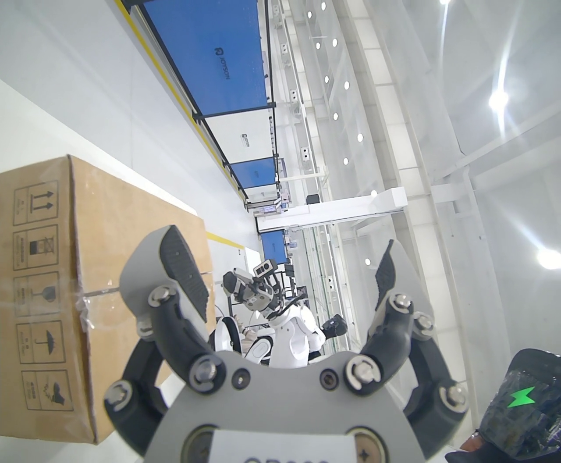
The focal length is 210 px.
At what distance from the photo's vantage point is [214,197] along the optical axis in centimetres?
341.9

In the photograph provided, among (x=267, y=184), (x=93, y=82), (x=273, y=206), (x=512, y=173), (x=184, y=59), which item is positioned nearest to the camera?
(x=93, y=82)

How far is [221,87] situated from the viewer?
2550 mm

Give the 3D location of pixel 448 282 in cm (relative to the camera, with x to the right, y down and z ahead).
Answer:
(336.2, 105.3, 422.9)

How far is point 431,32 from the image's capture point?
348.5 centimetres

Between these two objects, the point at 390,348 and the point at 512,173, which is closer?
the point at 390,348

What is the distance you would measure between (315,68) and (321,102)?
1149 mm

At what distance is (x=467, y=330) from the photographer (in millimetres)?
3945

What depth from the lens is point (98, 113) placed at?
3.788ft

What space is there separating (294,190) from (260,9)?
16.548 feet

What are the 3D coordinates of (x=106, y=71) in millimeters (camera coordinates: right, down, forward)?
(-1174, -1041, 1258)

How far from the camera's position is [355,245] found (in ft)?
21.960

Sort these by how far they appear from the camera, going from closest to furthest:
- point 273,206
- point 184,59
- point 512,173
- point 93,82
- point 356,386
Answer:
1. point 356,386
2. point 93,82
3. point 184,59
4. point 512,173
5. point 273,206

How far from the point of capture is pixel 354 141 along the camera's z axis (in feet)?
18.935

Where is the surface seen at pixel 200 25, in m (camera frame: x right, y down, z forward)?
(-0.807, -1.915, 1.817)

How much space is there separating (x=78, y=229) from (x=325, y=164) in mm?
7161

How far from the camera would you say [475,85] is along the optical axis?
3060 mm

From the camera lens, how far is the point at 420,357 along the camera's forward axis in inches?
2.82

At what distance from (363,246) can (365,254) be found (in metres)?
0.272

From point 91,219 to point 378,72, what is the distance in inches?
243.73

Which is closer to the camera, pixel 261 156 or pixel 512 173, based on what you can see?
pixel 512 173

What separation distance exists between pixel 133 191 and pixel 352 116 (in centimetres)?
669.0

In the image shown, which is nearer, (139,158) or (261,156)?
(139,158)
